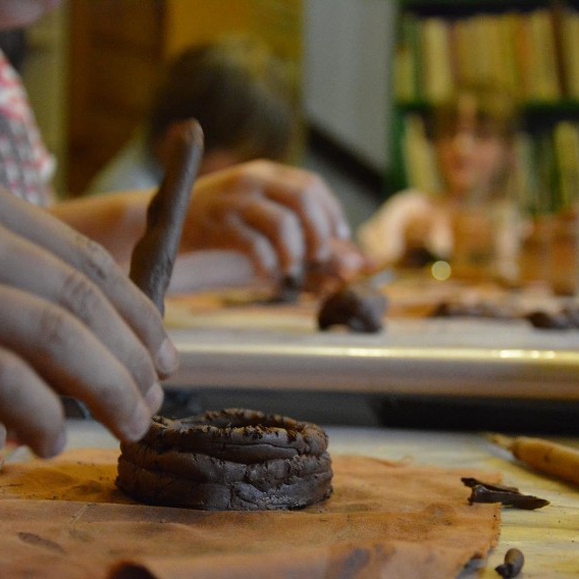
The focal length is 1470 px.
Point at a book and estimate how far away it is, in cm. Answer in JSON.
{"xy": [542, 56], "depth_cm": 268.5}
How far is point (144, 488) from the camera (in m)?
0.788
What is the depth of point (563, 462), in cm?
86.0
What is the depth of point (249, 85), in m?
1.801
